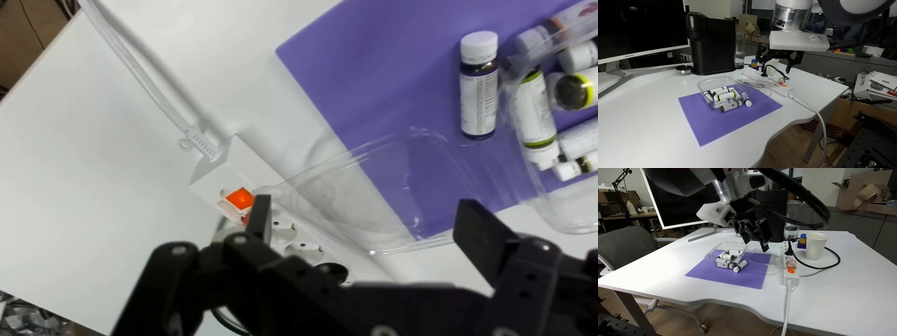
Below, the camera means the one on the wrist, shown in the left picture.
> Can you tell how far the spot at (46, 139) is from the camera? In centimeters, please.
30.9 centimeters
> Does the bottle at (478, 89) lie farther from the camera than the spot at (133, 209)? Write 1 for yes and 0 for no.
0
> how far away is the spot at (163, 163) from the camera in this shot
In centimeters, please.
32.2 centimeters
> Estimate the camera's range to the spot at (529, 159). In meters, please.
0.292 meters
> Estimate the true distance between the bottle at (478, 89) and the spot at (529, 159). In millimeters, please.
92 millimeters
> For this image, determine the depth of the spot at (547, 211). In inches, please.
14.2 inches
